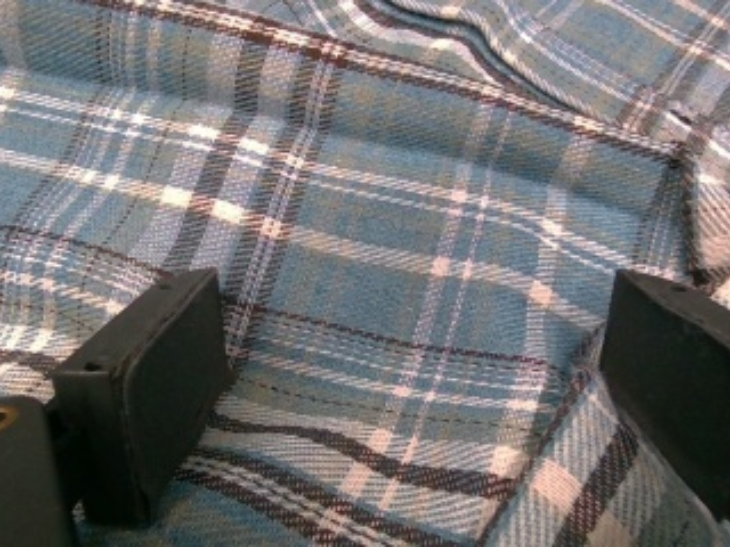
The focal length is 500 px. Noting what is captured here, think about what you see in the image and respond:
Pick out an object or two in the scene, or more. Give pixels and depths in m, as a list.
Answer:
- cloth [402, 206]: 0.102 m

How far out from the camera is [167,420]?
0.067 meters

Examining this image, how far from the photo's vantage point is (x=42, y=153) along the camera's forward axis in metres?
0.102

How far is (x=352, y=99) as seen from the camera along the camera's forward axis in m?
0.104

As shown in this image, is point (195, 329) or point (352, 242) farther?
point (352, 242)

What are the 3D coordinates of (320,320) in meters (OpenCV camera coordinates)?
(-0.008, 0.009, 0.094)

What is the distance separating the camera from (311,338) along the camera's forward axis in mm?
93

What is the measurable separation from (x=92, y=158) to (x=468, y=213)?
0.078 meters

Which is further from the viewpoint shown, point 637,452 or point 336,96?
point 336,96

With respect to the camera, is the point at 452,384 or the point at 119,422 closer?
the point at 119,422

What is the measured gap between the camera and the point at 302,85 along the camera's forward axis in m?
0.104

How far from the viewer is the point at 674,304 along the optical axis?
71 mm

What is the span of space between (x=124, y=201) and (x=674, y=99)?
0.136 m

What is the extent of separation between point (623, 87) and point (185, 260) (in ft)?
0.368

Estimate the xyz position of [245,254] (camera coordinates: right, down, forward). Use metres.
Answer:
(-0.023, -0.004, 0.096)

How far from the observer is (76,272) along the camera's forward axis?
0.311ft

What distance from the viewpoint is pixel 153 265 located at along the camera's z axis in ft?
0.309
